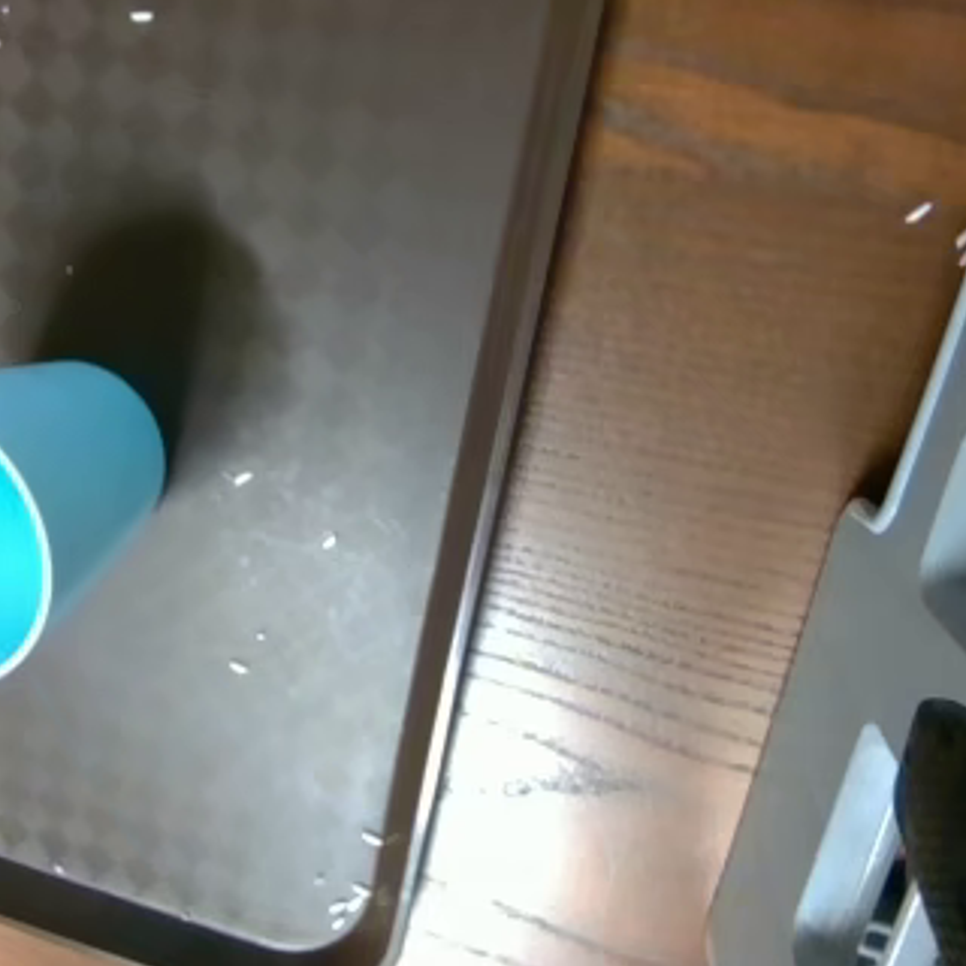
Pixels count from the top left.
Starting from the middle of the photo, should the arm slide right or left to avoid the brown tray located at (152, 134)?
=> right
Suppose the brown tray located at (152, 134) gets nudged to the right in the picture; would it end up more centred?
=> yes
